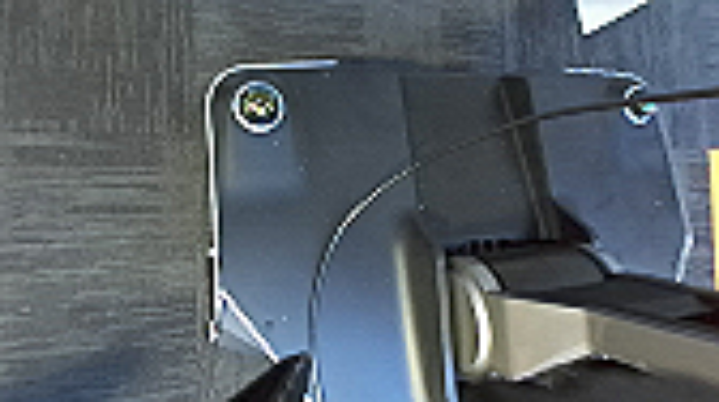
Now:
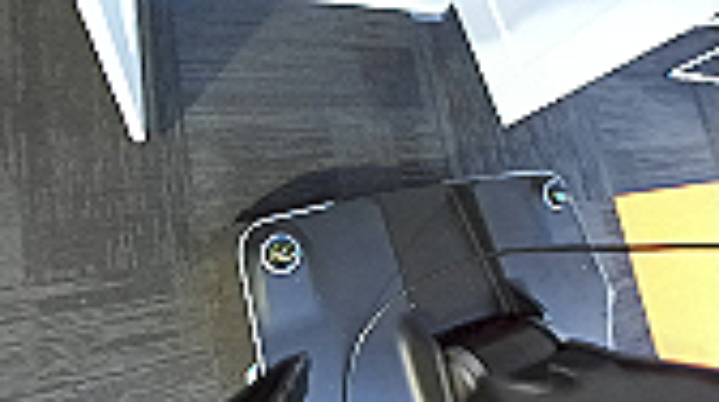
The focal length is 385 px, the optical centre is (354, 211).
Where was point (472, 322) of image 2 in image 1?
[497, 242]
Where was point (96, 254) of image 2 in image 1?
[80, 110]
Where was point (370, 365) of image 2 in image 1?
[352, 260]
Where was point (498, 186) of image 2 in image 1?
[564, 80]
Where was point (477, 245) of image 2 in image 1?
[519, 149]
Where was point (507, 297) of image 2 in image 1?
[546, 217]
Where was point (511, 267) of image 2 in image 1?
[560, 182]
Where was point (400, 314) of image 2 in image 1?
[402, 210]
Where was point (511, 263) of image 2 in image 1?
[561, 178]
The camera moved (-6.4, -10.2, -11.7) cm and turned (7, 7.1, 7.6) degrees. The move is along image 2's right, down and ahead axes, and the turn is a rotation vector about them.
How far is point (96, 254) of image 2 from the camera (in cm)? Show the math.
Same point in image 1: (80, 110)
Lens distortion: small
Corrected for the turn = (80, 110) rotated by (-7, -7.1, -7.6) degrees = (-2, 194)
Shift in x = -2 − 96 = -98 px
Pixels from centre = -2 − 354 = -356 px
Depth = (focal length × move right − pixels from centre × move ahead) ÷ shift = (385 × (-6.4) − (-356) × (-11.7)) ÷ (-98) = (-2464 − 4165.2) ÷ (-98) = -6629.2 ÷ (-98) = 67.6 cm
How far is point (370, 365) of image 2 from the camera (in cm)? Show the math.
Same point in image 1: (352, 260)
Lens distortion: small
Corrected for the turn = (352, 260) rotated by (-7, -7.1, -7.6) degrees = (313, 312)
Shift in x = 313 − 370 = -57 px
Pixels from centre = 313 − 354 = -41 px
Depth = (focal length × move right − pixels from centre × move ahead) ÷ shift = (385 × (-6.4) − (-41) × (-11.7)) ÷ (-57) = (-2464 − 479.7) ÷ (-57) = -2943.7 ÷ (-57) = 51.6 cm
